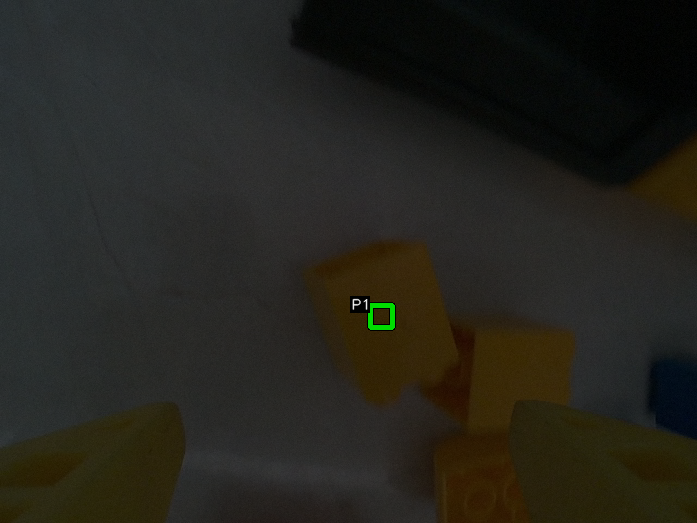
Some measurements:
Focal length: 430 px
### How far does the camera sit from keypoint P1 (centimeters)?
11.9

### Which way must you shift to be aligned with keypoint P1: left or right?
right

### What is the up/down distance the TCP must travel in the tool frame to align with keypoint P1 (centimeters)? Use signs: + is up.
0.7

